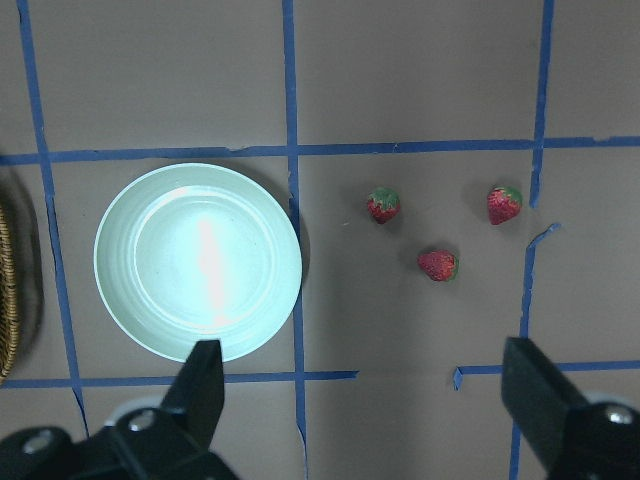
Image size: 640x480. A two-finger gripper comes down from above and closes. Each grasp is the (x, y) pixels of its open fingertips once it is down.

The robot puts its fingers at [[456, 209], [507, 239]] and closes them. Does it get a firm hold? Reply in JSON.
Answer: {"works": false, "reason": "slips"}

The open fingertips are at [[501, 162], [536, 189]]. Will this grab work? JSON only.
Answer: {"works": false, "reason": "misses"}

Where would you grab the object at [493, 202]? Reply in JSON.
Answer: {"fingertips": [[479, 187], [515, 219]]}

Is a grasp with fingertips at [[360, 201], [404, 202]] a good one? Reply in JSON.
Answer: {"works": true}

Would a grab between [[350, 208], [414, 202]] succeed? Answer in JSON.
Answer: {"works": true}

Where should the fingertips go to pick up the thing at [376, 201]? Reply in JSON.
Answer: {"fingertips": [[362, 222], [403, 185]]}

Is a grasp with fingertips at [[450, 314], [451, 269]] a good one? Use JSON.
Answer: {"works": false, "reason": "finger_hits_object"}

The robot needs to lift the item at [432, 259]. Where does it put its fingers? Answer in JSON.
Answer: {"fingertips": [[434, 285], [435, 238]]}

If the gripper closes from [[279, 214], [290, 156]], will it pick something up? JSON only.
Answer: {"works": false, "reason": "finger_hits_object"}

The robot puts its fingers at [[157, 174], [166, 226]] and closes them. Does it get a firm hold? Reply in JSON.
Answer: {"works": false, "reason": "too_narrow"}

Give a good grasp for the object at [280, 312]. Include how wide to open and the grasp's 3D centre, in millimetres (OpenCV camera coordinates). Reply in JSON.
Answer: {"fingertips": [[198, 200], [205, 140]], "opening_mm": 55, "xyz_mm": [-115, -61, 428]}

